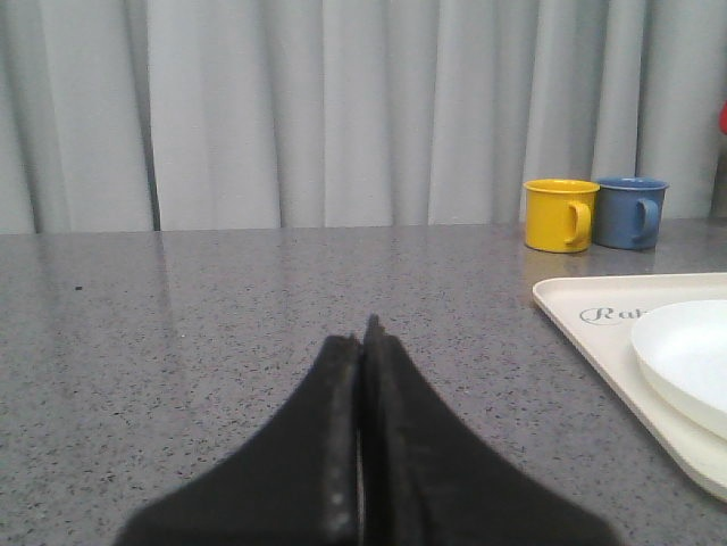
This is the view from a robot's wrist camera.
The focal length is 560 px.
1. Please estimate how far pixel [428, 404] lies from pixel [702, 30]. Report lengths in cm.
76.0 cm
2. Determine whether the plate at [693, 360] or pixel [696, 189] is closer to the camera.
the plate at [693, 360]
3. Can you tell me which is farther away, pixel [6, 491] or pixel [415, 57]?
pixel [415, 57]
4. Is the gap between the camera and pixel [428, 404] smaller than 20 cm? Reply YES or NO.
YES
